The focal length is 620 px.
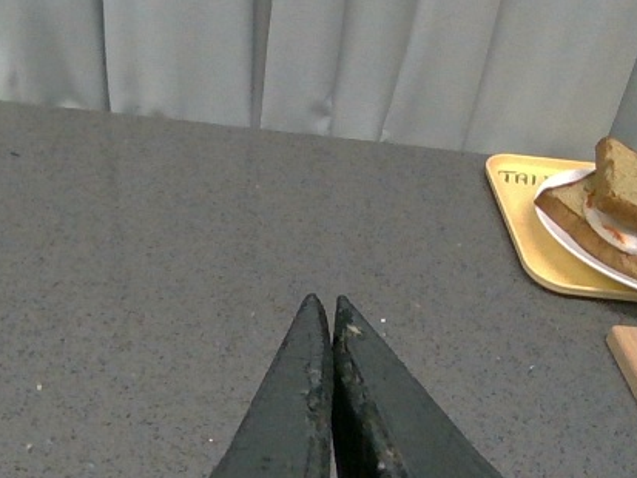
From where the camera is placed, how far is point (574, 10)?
630 mm

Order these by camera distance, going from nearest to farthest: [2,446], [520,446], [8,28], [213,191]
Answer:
[2,446]
[520,446]
[213,191]
[8,28]

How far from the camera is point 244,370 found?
1.407 ft

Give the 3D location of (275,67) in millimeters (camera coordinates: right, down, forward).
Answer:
(-48, -191, 674)

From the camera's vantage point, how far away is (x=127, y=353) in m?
0.43

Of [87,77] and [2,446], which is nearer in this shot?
[2,446]

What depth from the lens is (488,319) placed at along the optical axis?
1.658ft

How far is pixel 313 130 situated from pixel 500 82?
0.701 feet

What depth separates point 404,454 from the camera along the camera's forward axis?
0.07m

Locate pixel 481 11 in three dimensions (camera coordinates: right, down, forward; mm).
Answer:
(165, -232, 629)

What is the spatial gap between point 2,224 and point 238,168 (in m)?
0.24

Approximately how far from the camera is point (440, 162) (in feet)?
2.33

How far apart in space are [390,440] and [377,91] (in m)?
0.66

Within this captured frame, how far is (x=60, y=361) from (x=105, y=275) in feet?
0.31

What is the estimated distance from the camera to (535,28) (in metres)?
0.65

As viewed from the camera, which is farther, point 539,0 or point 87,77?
point 87,77

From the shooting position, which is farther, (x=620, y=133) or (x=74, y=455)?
(x=620, y=133)

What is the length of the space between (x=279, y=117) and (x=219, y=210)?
180 mm

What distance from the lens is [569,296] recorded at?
1.783 feet

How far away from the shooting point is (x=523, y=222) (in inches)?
24.28

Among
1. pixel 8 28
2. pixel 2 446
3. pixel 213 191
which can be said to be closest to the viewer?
pixel 2 446

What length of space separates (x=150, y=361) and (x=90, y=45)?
0.43 metres

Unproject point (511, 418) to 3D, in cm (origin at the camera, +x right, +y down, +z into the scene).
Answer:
(12.6, 11.8, 42.6)
